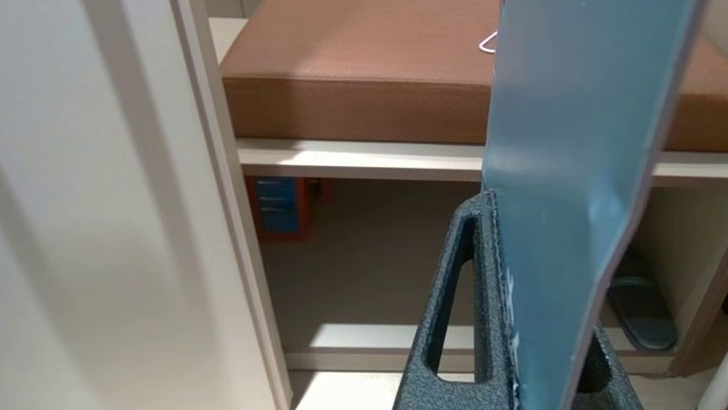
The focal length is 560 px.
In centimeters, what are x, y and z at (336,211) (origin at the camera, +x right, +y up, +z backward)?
(-5.3, -1.4, -119.9)

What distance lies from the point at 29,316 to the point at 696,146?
0.887 m

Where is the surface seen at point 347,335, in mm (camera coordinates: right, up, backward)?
(-26, -221, -962)

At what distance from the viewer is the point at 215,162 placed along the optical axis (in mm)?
622

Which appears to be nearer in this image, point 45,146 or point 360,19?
point 45,146

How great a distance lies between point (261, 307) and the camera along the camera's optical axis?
75.7 centimetres

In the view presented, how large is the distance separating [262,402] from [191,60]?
0.530 m

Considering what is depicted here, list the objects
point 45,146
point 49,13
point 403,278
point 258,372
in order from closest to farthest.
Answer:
point 49,13, point 45,146, point 258,372, point 403,278

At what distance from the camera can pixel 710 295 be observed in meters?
0.775

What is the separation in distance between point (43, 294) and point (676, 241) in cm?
91.1

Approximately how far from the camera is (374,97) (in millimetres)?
715

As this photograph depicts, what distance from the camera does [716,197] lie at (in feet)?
2.457

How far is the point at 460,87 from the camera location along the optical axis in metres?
0.696

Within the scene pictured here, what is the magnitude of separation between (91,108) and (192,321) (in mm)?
301

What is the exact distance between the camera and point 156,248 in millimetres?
691

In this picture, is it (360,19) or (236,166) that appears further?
(360,19)

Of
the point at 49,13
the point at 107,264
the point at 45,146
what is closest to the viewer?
the point at 49,13

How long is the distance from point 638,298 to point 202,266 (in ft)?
2.306

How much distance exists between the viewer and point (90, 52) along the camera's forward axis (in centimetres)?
55.7

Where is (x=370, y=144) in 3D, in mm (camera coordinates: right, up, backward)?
(11, 78, -748)

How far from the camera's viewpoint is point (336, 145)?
2.452ft

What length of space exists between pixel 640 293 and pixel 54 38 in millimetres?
891
